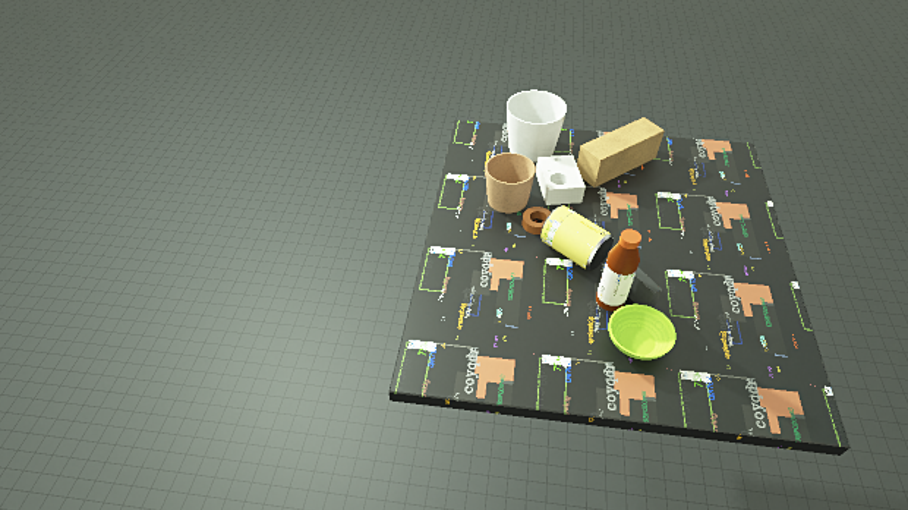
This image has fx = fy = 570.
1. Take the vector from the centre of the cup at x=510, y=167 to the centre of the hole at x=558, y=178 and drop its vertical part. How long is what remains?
100 millimeters
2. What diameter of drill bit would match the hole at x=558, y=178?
36 millimeters
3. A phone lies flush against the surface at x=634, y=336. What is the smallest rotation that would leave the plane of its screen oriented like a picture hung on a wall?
90°
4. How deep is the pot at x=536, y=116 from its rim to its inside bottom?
97 millimeters
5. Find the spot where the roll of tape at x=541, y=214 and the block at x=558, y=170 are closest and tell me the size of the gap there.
30 millimeters
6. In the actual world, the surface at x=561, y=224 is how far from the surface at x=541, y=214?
106 millimeters
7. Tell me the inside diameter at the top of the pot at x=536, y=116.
118 millimeters
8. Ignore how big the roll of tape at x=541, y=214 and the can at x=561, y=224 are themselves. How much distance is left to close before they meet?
11 millimeters
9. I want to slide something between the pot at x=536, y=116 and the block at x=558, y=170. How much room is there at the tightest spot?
29 millimeters
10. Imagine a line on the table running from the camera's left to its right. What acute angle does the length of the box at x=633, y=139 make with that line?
34°
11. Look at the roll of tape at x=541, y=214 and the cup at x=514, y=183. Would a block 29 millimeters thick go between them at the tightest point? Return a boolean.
false
